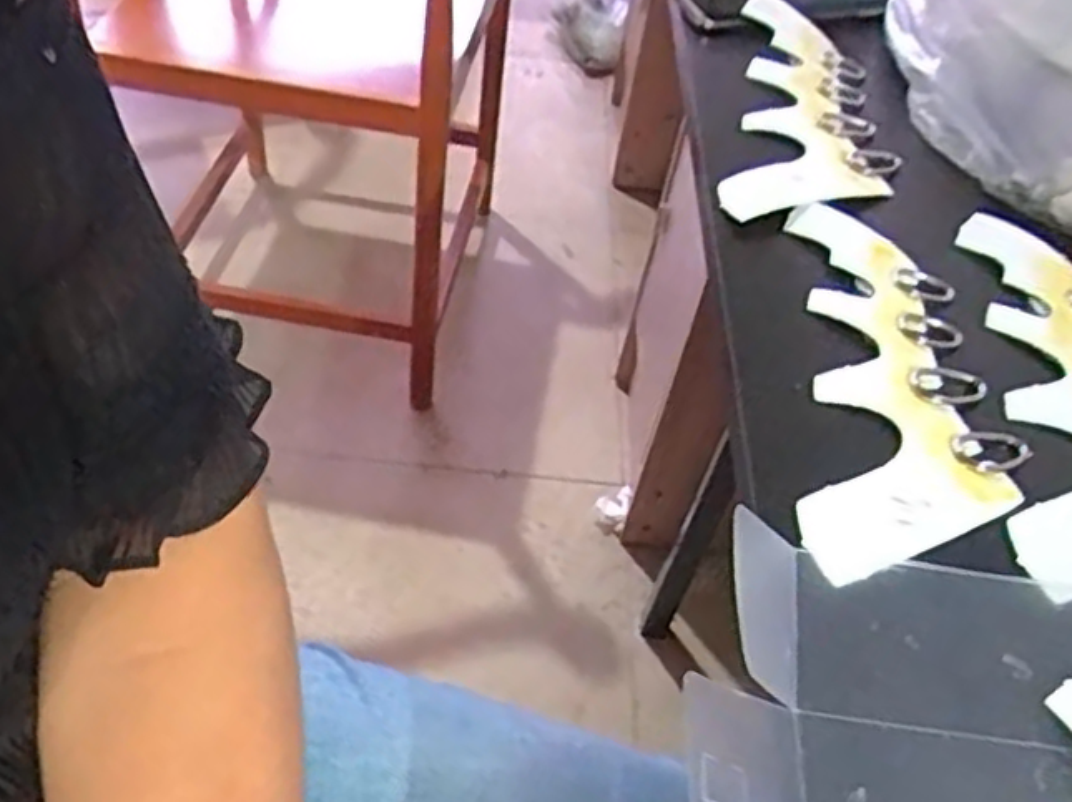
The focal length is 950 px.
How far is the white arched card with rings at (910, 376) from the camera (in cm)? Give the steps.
Edges: (804, 206), (923, 554)
True size ≈ 15.4 cm
Size in the image = sqrt((923 - 804)^2 + (554 - 206)^2) = 368 px
Distance = focal length * true size / size in the image = 950 * 15.4 / 368 = 39.8 cm
